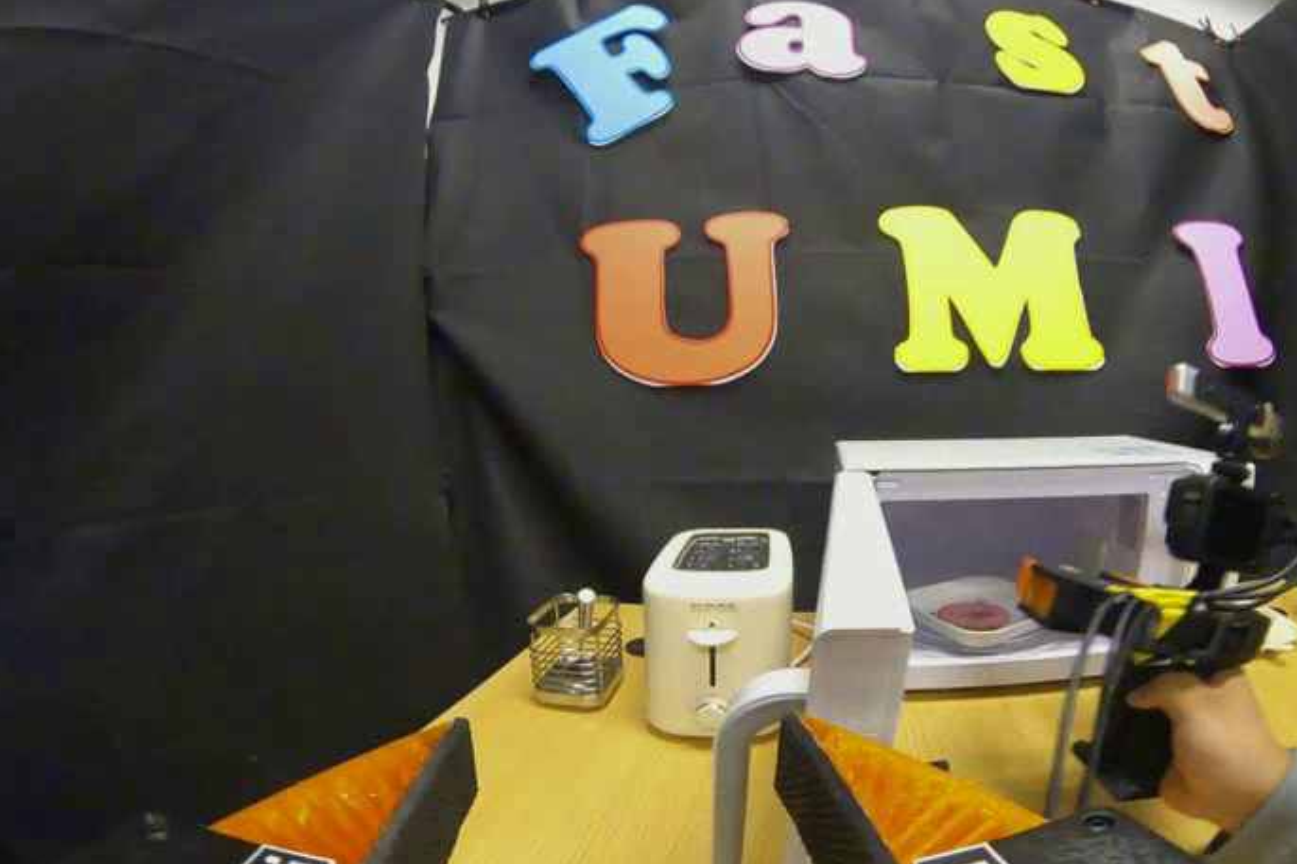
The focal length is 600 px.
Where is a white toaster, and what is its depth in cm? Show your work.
Location: (721, 571)
Endpoints: (645, 633), (791, 633)
Size in pixels = 791 - 645 = 146 px
Actual size ≈ 11.6 cm
Distance = focal length · actual size / size in pixels = 600 · 11.6 / 146 = 47.7 cm
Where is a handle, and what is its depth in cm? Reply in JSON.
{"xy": [730, 808], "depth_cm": 20.5}
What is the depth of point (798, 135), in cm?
82.8
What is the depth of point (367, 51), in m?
0.759
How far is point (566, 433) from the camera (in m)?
0.931
